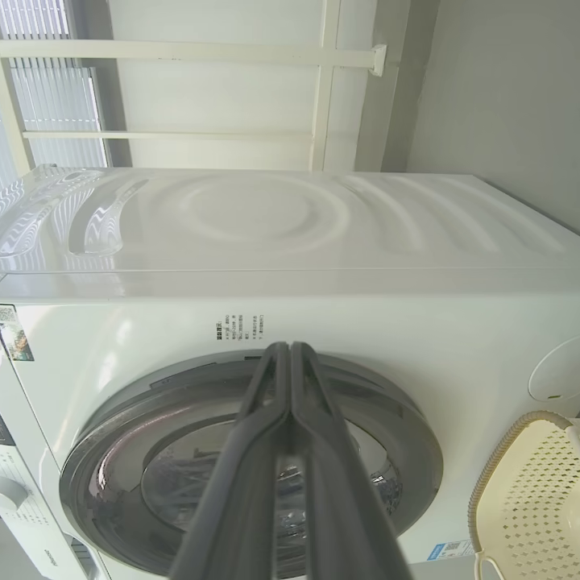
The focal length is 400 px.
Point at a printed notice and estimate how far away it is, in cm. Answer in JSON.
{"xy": [238, 327], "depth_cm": 40.0}
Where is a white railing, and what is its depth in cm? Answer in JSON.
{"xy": [324, 55], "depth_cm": 110.8}
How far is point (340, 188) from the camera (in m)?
0.708
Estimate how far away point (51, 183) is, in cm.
65.3
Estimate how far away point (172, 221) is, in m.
0.537
